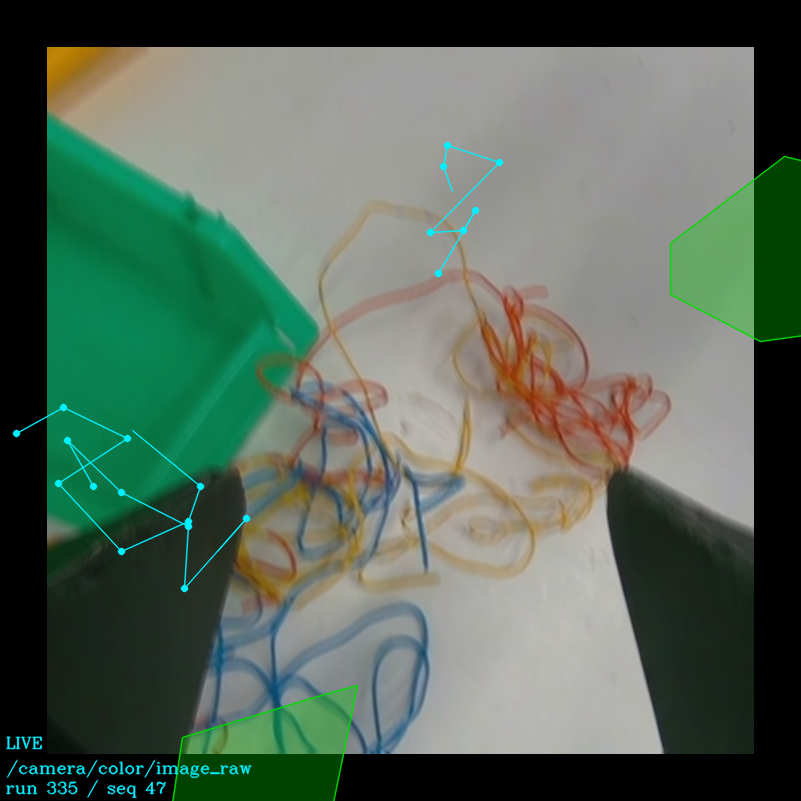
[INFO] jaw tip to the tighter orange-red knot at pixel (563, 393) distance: 20.0 centimeters.
